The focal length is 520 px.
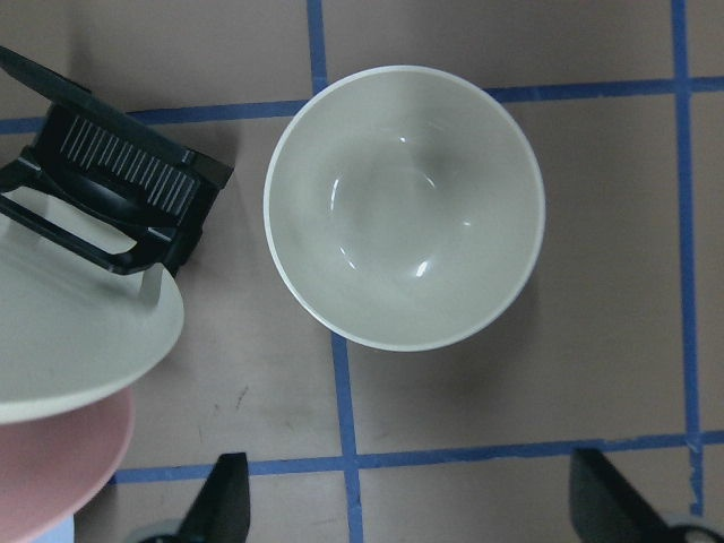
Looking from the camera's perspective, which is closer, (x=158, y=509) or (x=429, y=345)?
(x=429, y=345)

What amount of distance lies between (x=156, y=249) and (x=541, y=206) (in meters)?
0.225

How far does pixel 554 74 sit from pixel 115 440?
36.7 centimetres

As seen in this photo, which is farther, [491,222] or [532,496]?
[532,496]

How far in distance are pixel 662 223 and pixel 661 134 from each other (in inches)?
2.41

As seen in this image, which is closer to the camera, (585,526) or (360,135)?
(585,526)

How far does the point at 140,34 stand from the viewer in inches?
13.95

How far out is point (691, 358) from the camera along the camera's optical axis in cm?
37.3

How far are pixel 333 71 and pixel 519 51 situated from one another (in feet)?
0.417

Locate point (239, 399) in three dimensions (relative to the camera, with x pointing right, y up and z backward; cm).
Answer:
(-8.9, -9.0, -37.4)

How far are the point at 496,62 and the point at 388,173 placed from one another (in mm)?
105

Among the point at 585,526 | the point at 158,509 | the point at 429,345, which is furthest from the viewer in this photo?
the point at 158,509

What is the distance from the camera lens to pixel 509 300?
29.7 cm

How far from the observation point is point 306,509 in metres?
0.381

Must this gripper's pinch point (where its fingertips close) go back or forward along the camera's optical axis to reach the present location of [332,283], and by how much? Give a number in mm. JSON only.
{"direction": "forward", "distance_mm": 175}

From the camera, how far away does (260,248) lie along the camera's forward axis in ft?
1.206

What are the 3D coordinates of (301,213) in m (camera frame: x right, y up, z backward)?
(-0.040, 0.038, -0.327)

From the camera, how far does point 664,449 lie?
0.378 m

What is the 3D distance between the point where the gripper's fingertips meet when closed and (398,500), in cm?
24.6

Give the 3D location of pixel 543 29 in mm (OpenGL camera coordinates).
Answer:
(120, 165, -354)

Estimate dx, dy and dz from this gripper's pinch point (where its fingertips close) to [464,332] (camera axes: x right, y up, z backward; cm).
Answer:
(4.4, 2.4, -13.7)

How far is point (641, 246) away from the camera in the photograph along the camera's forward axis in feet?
1.200

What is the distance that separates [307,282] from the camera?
1.011 ft

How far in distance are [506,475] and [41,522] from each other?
0.293 m

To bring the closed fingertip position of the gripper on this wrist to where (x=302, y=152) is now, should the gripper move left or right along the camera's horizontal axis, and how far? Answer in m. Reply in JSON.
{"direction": "left", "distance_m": 0.049}

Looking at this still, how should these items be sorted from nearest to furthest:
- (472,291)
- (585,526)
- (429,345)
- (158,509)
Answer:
(585,526) < (429,345) < (472,291) < (158,509)

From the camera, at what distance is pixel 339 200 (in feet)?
1.151
